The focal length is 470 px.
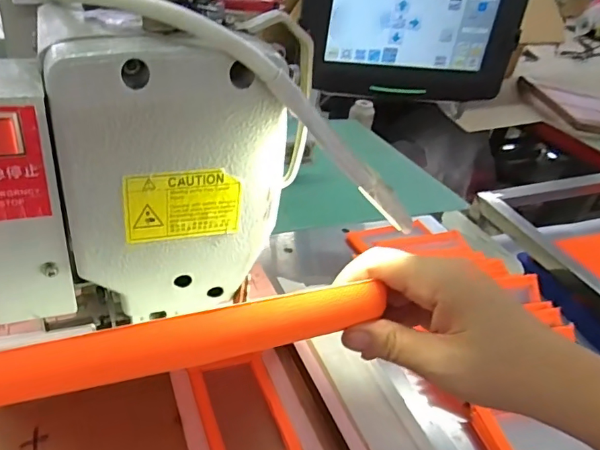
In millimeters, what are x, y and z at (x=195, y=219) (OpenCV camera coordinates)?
(-55, -3, 241)

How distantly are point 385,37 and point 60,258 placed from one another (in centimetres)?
36.6

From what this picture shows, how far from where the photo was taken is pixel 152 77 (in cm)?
20.3

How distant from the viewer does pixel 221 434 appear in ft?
1.072

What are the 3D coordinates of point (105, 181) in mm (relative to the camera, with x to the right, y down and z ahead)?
(-91, -20, 210)

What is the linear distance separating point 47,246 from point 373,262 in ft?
0.568

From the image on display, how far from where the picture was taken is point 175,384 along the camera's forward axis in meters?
0.351

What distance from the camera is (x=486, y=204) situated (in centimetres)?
83.0

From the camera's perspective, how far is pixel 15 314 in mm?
235

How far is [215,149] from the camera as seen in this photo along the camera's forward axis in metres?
0.227

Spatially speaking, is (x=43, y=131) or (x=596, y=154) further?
(x=596, y=154)

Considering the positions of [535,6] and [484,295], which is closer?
[484,295]

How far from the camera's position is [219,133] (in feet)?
0.737

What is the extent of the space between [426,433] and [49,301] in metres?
0.288

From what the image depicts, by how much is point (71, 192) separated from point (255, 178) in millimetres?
91

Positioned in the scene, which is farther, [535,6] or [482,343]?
[535,6]

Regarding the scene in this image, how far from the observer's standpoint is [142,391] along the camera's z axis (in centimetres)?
34.1

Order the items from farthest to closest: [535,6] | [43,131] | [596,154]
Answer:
[535,6]
[596,154]
[43,131]

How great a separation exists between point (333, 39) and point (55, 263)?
0.340 m

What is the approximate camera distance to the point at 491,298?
0.251m

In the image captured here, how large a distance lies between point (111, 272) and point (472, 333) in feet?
0.613

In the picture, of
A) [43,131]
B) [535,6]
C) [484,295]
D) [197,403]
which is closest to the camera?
[43,131]

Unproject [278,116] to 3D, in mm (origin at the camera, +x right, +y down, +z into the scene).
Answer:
(-12, -52, 235)
